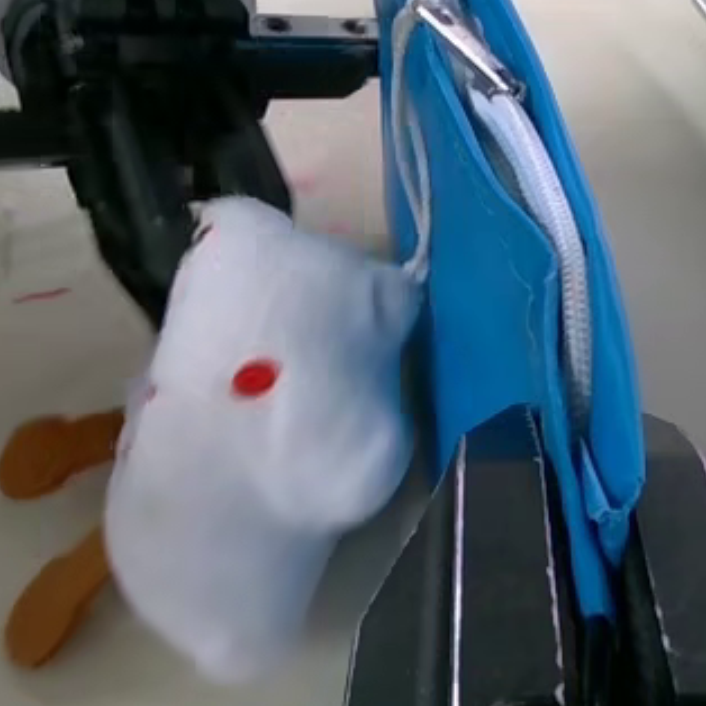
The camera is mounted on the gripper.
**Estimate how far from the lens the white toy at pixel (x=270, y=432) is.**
0.141 meters

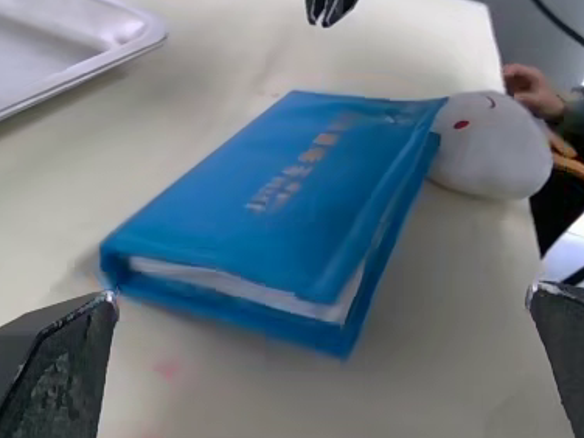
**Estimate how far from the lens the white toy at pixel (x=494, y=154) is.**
0.288 meters

